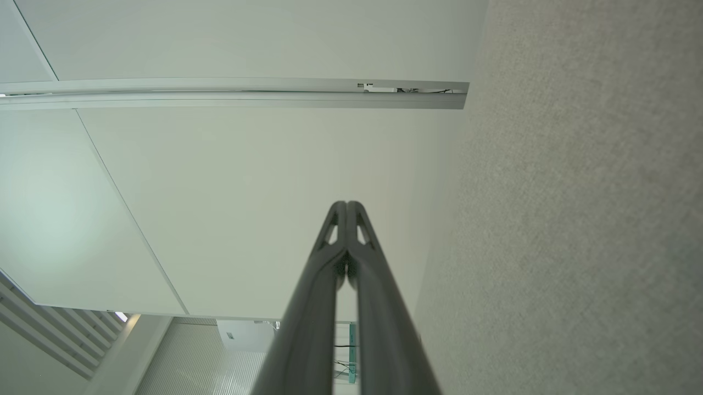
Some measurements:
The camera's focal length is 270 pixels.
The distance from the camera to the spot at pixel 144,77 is 628 millimetres.
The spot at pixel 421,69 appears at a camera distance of 595 millimetres.
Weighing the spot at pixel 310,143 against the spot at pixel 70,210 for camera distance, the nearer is the spot at pixel 310,143.
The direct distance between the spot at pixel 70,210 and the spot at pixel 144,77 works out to 591 millimetres.
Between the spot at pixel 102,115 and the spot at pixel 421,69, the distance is 807 millimetres.
